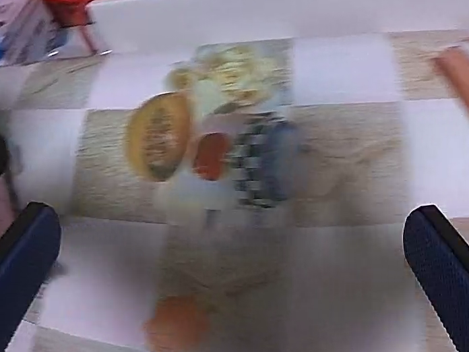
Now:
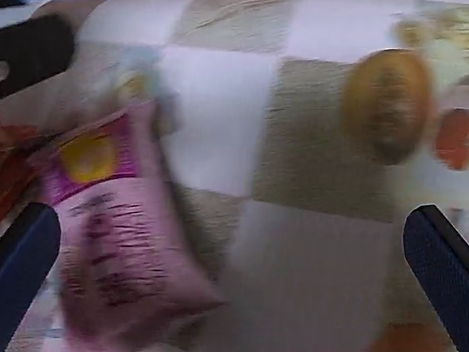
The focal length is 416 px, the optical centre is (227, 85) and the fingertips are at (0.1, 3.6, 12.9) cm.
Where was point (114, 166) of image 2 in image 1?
out of view
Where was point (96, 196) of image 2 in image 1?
out of view
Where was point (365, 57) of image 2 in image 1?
[144, 102]
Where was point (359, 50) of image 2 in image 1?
[142, 97]
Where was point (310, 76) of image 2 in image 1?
[106, 122]
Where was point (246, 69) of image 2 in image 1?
[63, 122]
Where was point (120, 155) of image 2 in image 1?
out of view
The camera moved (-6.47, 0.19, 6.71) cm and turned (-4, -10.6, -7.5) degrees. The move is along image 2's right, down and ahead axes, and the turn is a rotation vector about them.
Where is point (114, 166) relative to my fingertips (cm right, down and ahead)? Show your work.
Match in image 1: out of view, so can't triangulate
Estimated depth ≈ 14.8 cm
Right of the camera ≈ -4.2 cm
Down from the camera ≈ 3.0 cm
From the fingertips = (right, down, depth) − fingertips = (-4.2, 3.0, 14.8) − (0.1, 3.6, 12.9) = (-4.3, -0.6, 1.9) cm
Would closing now pinch that exact spot? no
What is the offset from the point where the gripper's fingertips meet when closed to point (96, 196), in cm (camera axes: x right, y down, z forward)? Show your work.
Match in image 1: out of view, so can't triangulate
Estimated depth ≈ 13.9 cm
Right of the camera ≈ -4.7 cm
Down from the camera ≈ 4.0 cm
From the fingertips = (right, down, depth) − fingertips = (-4.7, 4.0, 13.9) − (0.1, 3.6, 12.9) = (-4.8, 0.4, 1.0) cm
Would closing now pinch that exact spot? maybe
